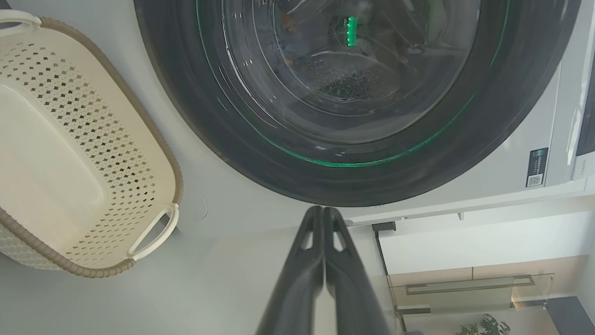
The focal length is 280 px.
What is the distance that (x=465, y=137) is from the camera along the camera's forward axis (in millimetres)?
323

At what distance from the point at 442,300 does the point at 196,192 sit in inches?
158.03

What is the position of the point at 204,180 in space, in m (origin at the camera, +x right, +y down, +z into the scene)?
(-0.150, 0.022, 0.471)

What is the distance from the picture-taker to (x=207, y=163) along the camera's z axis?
450mm

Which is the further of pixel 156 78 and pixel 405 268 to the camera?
pixel 405 268

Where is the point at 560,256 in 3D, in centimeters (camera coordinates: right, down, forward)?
(290.9, 98.2, 273.1)

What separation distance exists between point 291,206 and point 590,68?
0.444 meters

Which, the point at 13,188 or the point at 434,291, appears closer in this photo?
the point at 13,188

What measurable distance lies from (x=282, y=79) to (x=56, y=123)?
322mm

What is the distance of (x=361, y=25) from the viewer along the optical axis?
34.4cm

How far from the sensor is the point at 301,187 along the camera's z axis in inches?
15.47

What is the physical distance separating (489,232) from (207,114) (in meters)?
3.273

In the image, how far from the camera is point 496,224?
266.6 cm

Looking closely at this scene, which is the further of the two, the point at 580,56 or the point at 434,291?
the point at 434,291

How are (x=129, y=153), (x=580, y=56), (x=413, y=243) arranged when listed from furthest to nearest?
(x=413, y=243) > (x=129, y=153) > (x=580, y=56)

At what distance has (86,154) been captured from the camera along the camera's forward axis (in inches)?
16.69

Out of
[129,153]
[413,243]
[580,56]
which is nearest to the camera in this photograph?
[580,56]

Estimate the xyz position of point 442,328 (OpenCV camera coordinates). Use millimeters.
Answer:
(1955, 2181, 3459)

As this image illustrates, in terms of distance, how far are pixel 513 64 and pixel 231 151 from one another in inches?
13.59

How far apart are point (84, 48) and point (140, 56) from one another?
0.203 ft

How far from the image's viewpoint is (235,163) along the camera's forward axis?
0.393 m

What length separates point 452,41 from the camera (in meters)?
0.309

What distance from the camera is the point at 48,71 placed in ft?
1.217
